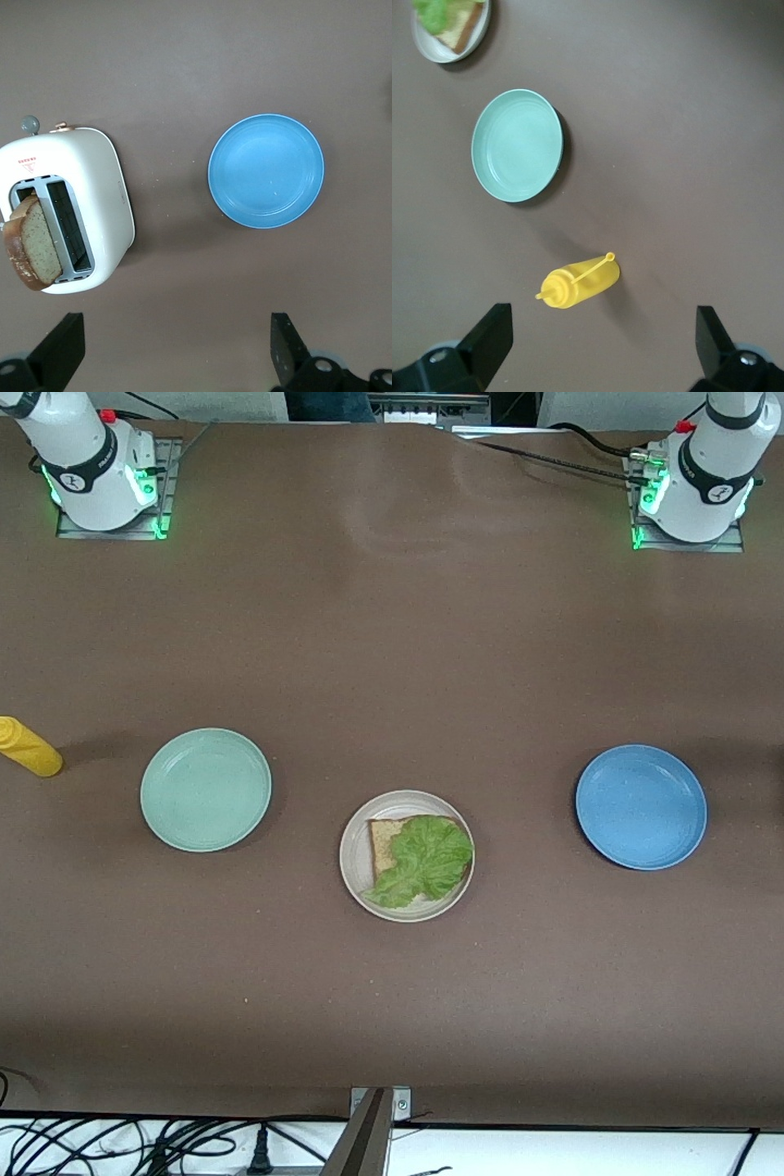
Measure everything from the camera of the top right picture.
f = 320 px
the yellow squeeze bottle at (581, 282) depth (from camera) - 14.7 inches
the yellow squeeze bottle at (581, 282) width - 2.0 inches
